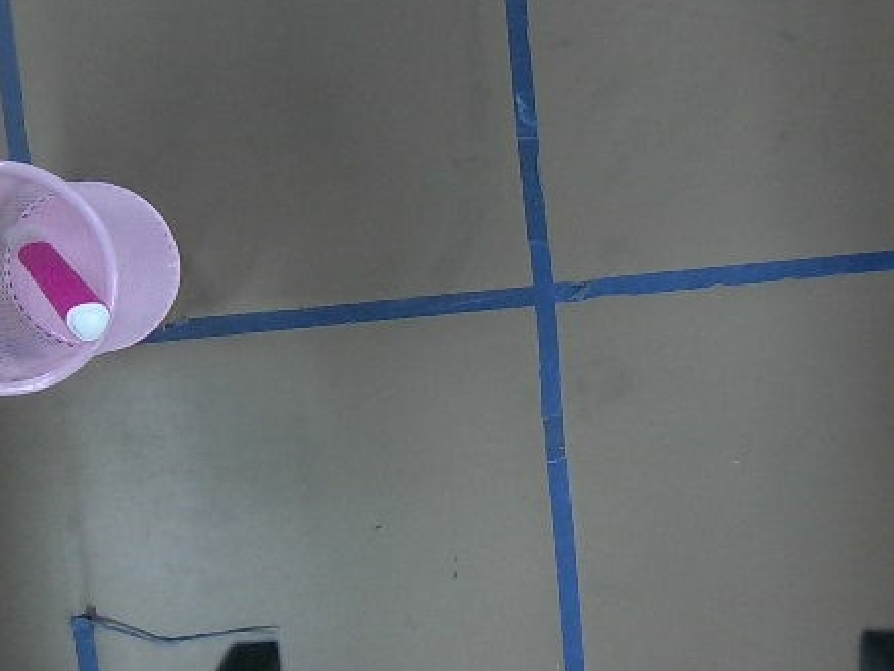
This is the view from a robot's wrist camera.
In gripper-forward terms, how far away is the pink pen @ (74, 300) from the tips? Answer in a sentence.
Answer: Counting only the direction the gripper points, the pink pen @ (74, 300) is ahead of the jaw tips by 20.7 centimeters.
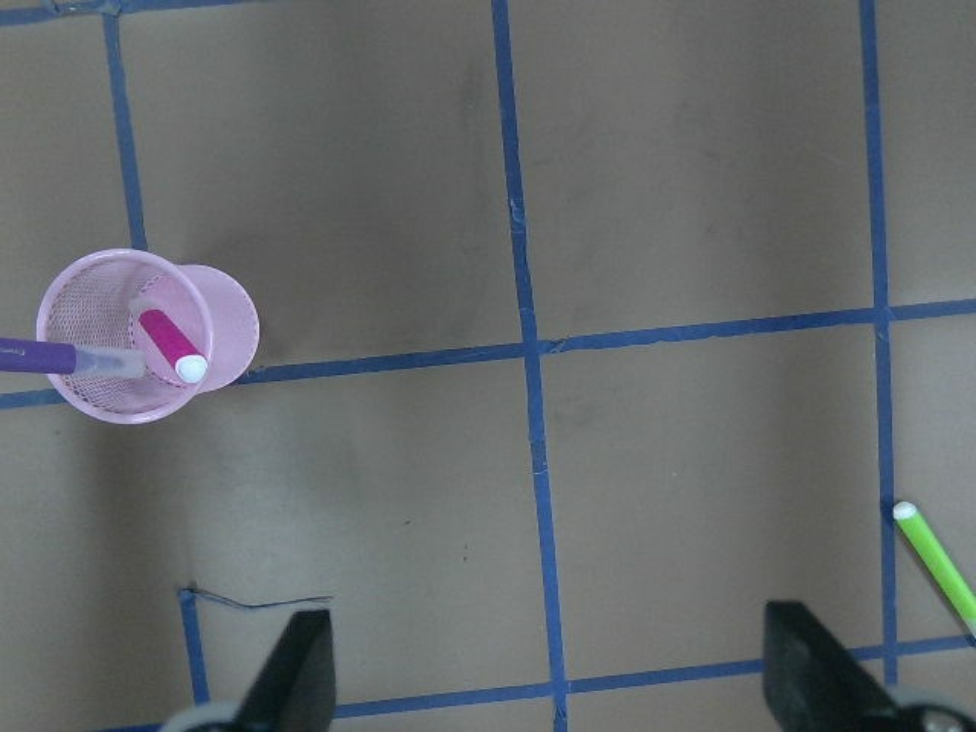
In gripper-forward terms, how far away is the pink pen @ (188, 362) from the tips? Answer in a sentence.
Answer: Counting only the direction the gripper points, the pink pen @ (188, 362) is ahead of the jaw tips by 19.7 centimeters.
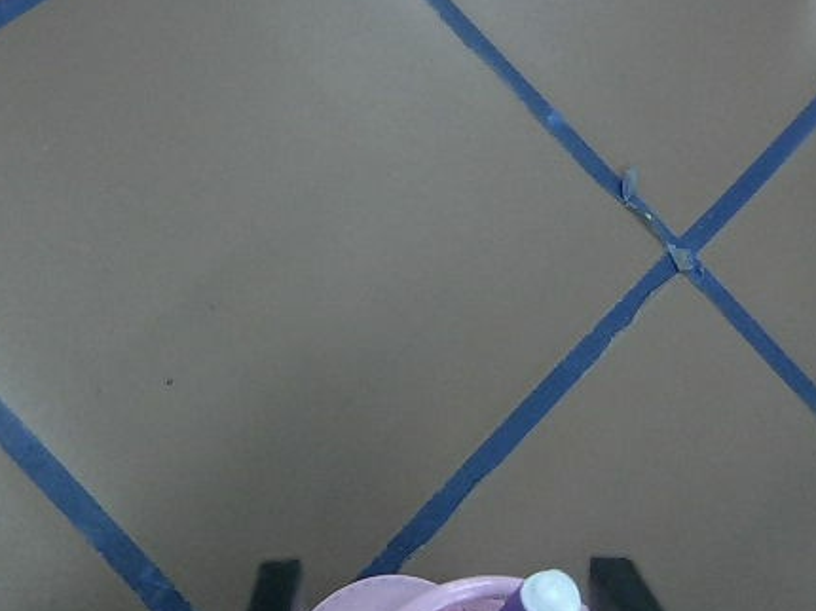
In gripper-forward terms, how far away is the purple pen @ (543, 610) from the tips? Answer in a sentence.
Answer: Counting only the direction the gripper points, the purple pen @ (543, 610) is ahead of the jaw tips by 3.9 centimeters.
